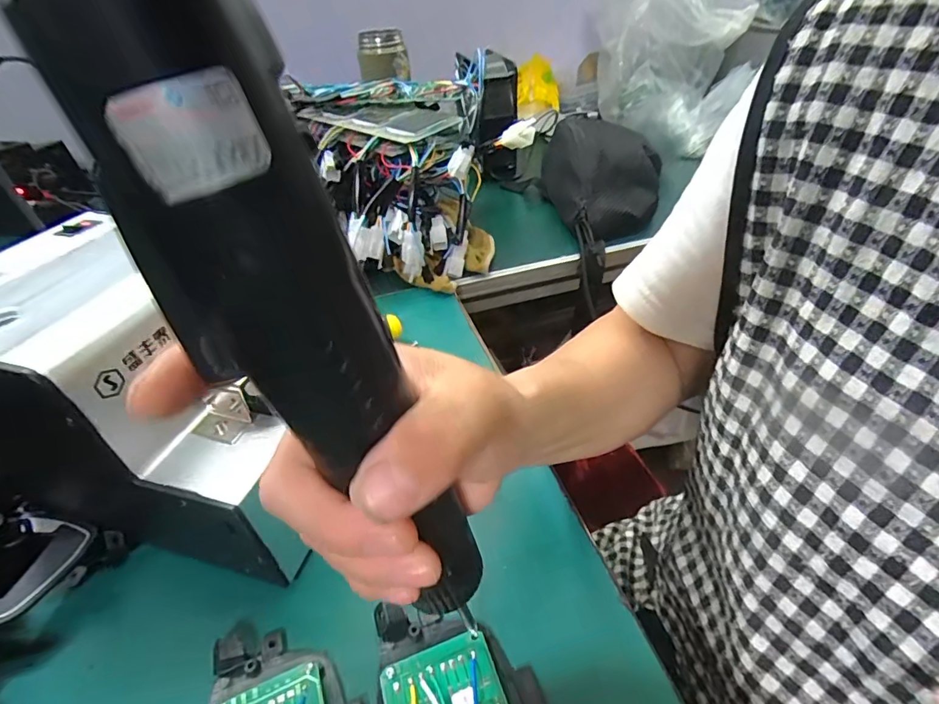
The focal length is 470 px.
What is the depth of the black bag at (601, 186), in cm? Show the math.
Edges: (600, 119), (601, 241)
Actual size ≈ 14.8 cm
Size in the image = √((601 - 600)² + (241 - 119)²) = 122 px
Depth = focal length × actual size / size in the image = 470 × 14.8 / 122 = 57.0 cm
